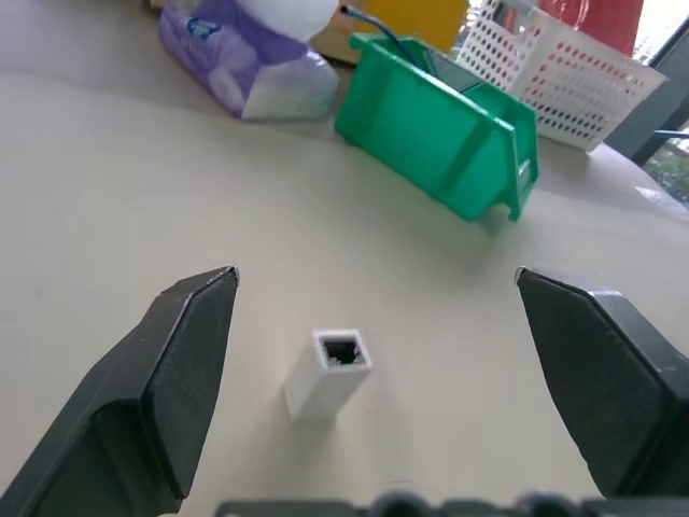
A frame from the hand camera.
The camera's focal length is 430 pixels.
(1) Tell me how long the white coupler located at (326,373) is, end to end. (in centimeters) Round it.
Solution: 4
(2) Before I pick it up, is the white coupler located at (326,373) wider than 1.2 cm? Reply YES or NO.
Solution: YES.
